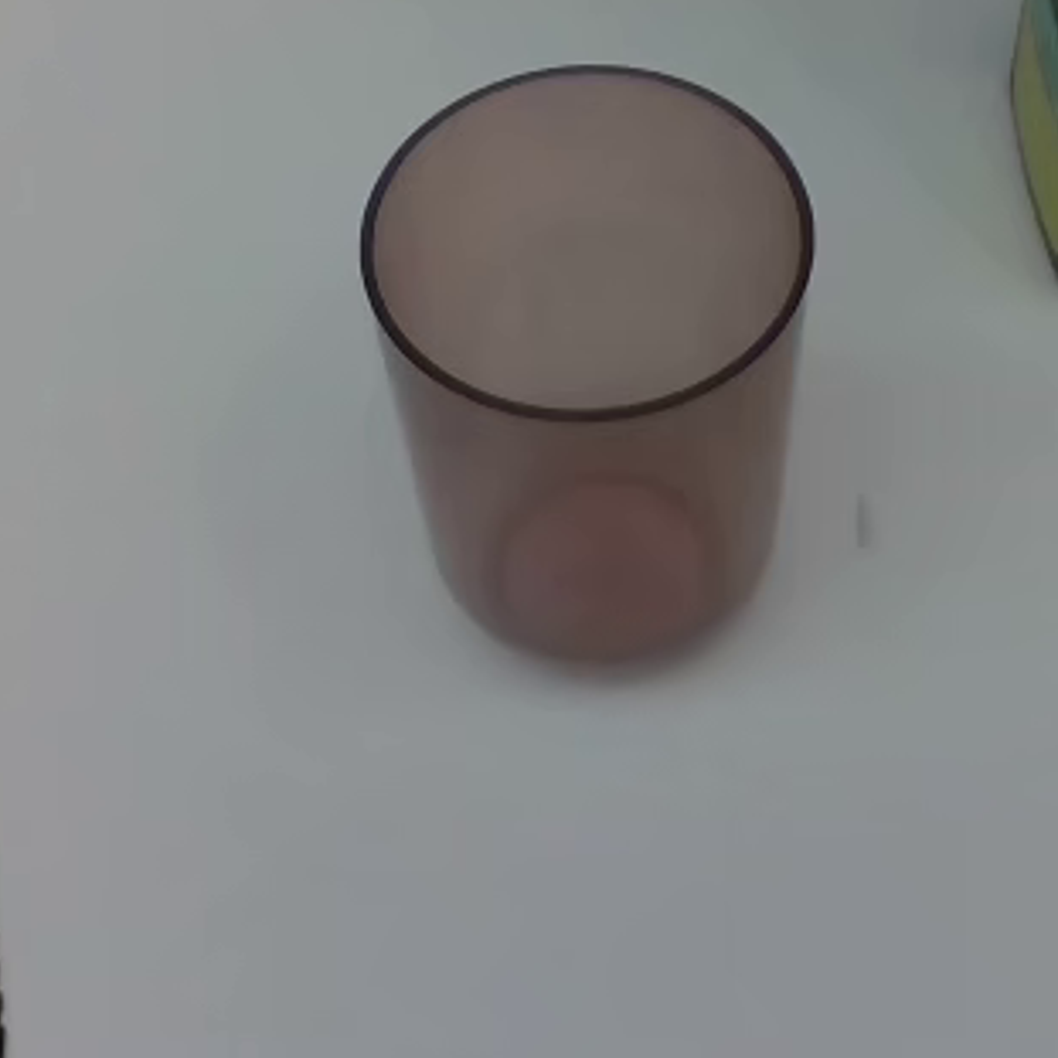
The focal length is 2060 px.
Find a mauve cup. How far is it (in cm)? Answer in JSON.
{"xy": [593, 236], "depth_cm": 36.3}
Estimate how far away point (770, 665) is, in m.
0.391
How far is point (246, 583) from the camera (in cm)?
39.7
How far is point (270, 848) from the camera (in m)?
0.368
